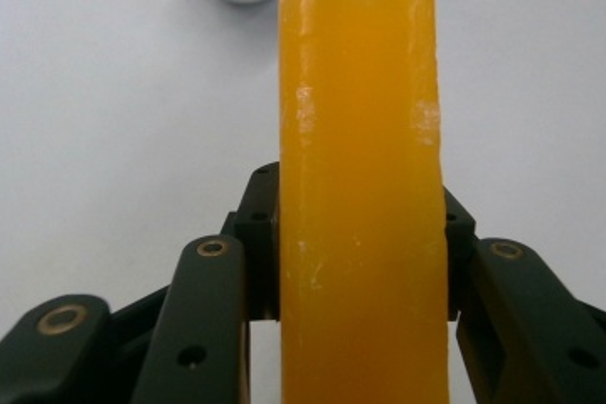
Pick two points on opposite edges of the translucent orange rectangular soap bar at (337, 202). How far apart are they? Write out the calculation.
True size ≈ 3.4 cm
Edges: (280, 202), (443, 202)
Apparent size = 443 - 280 = 163 px
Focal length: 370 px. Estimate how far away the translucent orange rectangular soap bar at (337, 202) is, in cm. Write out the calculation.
Depth = focal length × true size / apparent size = 370 × 3.4 / 163 = 7.7 cm
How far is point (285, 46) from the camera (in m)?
0.08
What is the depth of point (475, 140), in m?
0.22
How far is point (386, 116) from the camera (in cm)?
7.7
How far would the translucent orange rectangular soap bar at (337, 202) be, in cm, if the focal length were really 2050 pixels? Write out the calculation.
Depth = focal length × true size / apparent size = 2050 × 3.4 / 163 = 42.8 cm
